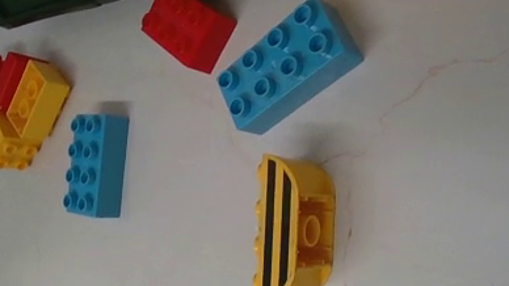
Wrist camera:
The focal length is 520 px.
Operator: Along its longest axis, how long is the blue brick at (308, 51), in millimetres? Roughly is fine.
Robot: 64 mm
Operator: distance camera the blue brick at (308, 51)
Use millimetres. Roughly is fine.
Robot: 218 mm
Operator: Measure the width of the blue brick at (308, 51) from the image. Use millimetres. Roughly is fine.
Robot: 35 mm
